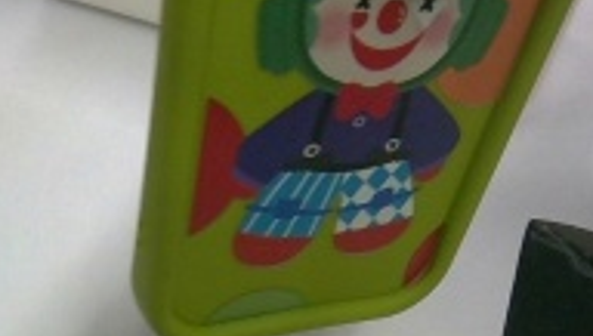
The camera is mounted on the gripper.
Prompt: How far away from the viewer does the surface at (282, 278) sit?
(A) 3.1 inches (B) 10.7 inches (C) 5.7 inches (D) 19.9 inches
Response: C

Prompt: How far off is the surface at (118, 309) from whoever took this picture?
(A) 9.2 inches (B) 19.4 inches
Response: A

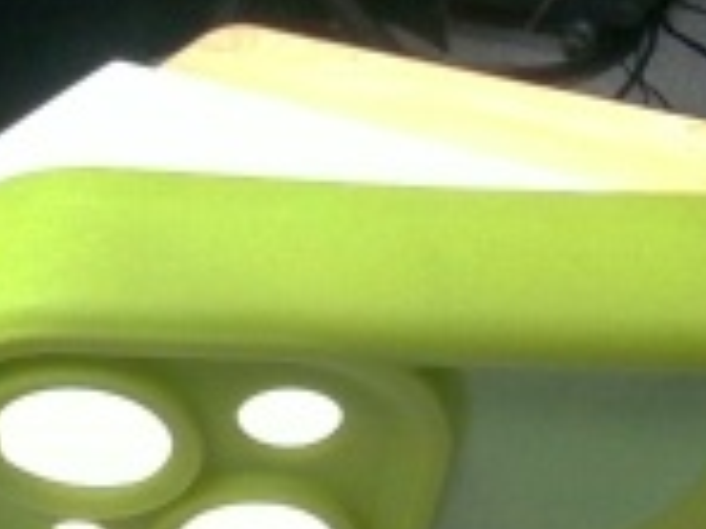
Prompt: How far away from the viewer does the surface at (159, 202) sit?
(A) 2.8 inches (B) 4.3 inches
Response: A

Prompt: How far off is the surface at (255, 92) from whoever took this picture?
(A) 22.3 inches (B) 7.1 inches (C) 4.0 inches (D) 12.6 inches
Response: A

